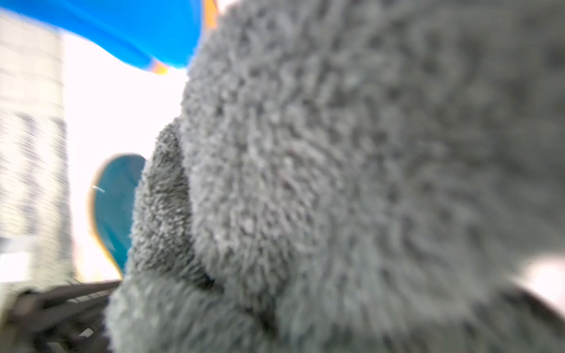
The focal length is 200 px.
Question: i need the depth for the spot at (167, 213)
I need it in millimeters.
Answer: 68 millimeters

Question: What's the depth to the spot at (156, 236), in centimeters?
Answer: 6.7 centimeters

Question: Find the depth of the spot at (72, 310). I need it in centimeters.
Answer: 20.7 centimeters

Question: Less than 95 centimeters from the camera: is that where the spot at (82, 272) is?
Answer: yes

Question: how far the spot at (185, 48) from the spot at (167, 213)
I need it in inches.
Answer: 8.1 inches

